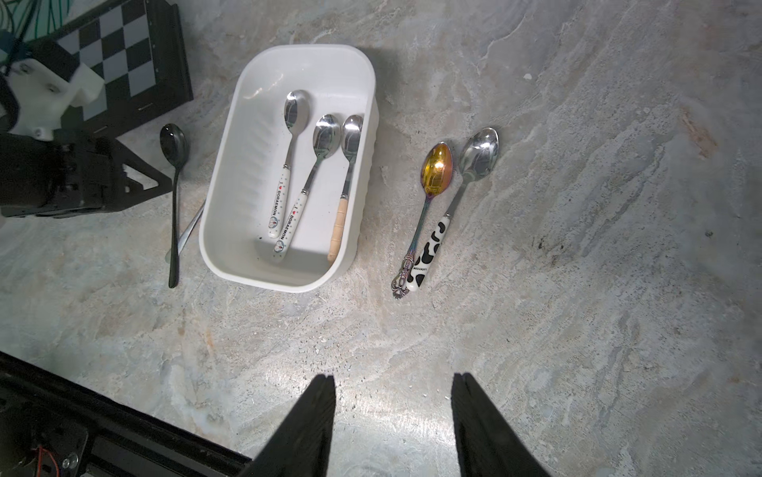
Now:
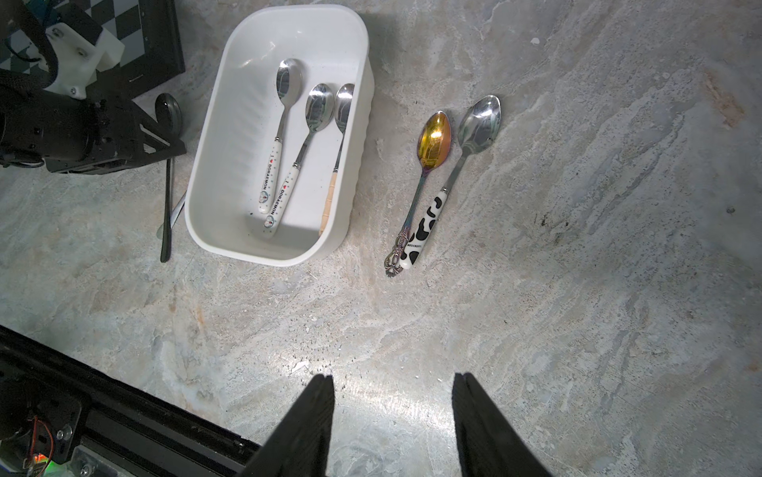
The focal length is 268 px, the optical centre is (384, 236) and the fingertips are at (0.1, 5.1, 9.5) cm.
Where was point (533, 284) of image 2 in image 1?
[533, 304]
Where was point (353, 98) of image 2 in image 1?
[362, 130]
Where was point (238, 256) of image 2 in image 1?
[248, 282]
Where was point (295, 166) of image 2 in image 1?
[303, 192]
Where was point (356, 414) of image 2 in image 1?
[367, 433]
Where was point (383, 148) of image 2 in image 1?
[388, 175]
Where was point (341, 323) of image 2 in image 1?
[350, 344]
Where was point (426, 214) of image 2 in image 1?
[430, 238]
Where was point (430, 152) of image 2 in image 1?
[433, 180]
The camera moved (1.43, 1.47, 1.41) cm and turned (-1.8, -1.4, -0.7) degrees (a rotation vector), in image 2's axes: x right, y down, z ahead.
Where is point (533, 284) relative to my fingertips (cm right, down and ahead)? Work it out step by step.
Same point in image 1: (533, 304)
Lens distortion: small, but non-square pixels can throw off triangulation
Estimated depth ~ 24.6 cm
Right of the camera ~ 13.8 cm
Down from the camera ~ 4.1 cm
From the fingertips = (right, down, depth) - fingertips = (13.8, 4.1, 24.6) - (0.1, 5.1, 9.5) = (13.7, -1.0, 15.1) cm
Between the fingers? no
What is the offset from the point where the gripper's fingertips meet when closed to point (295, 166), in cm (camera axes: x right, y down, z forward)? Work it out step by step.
Same point in image 1: (303, 192)
Lens distortion: small, but non-square pixels can throw off triangulation
Estimated depth ~ 30.7 cm
Right of the camera ~ -10.2 cm
Down from the camera ~ -7.4 cm
From the fingertips = (right, down, depth) - fingertips = (-10.2, -7.4, 30.7) - (0.1, 5.1, 9.5) = (-10.3, -12.5, 21.2) cm
Between the fingers? no
